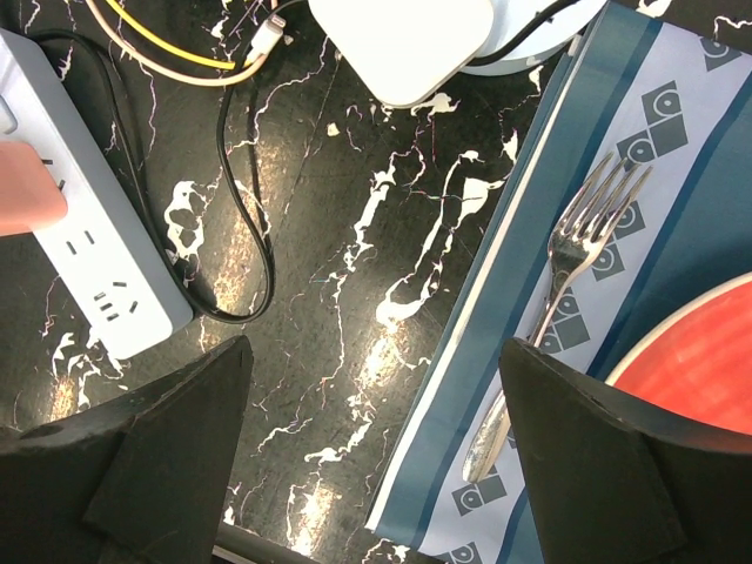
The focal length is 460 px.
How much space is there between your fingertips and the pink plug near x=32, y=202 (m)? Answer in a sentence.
The gap between the jaw tips and the pink plug near x=32, y=202 is about 0.185 m.
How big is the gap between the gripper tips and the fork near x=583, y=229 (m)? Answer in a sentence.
Measured from the fingertips, the fork near x=583, y=229 is 0.140 m away.
